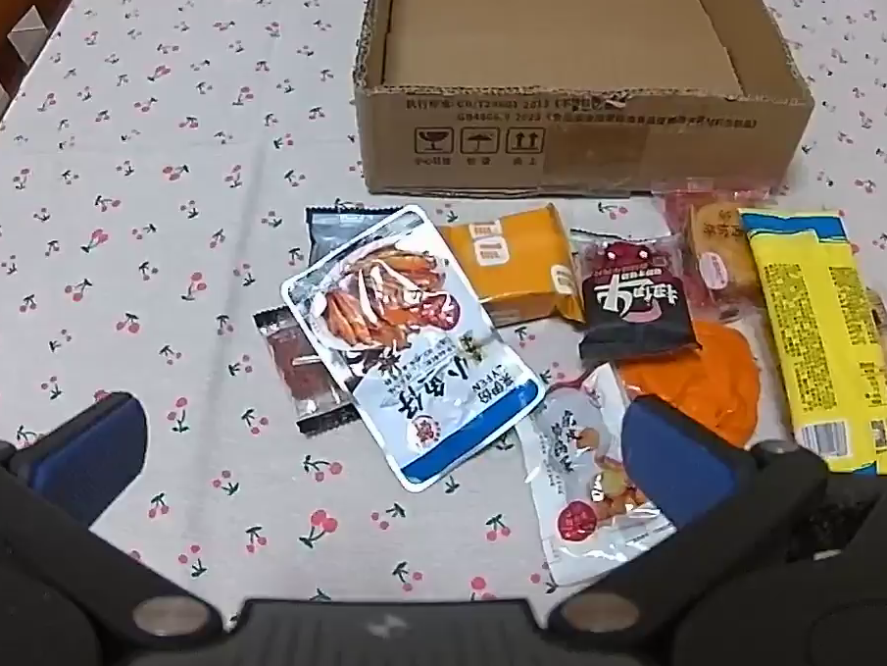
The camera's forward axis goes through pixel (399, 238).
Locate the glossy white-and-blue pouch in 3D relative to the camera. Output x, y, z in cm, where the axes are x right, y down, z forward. (1.1, 5.3, 32.6)
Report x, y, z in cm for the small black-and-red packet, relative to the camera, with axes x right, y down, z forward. (11.9, 3.8, 33.4)
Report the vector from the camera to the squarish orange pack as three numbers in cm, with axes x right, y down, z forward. (6.1, 1.7, 34.8)
